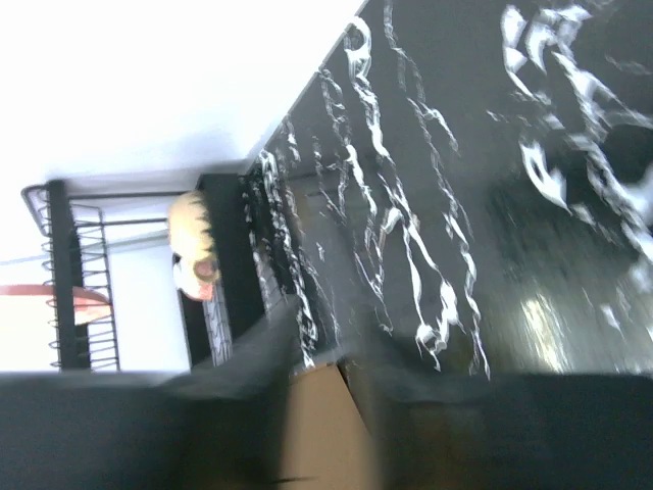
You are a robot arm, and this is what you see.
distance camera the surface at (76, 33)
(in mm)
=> 248 mm
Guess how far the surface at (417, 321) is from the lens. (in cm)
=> 24.8 cm
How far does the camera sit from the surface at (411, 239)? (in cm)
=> 23.9 cm
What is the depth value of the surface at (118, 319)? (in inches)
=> 32.7 in
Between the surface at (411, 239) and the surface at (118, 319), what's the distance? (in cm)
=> 78.5 cm
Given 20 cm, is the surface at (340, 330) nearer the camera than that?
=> no
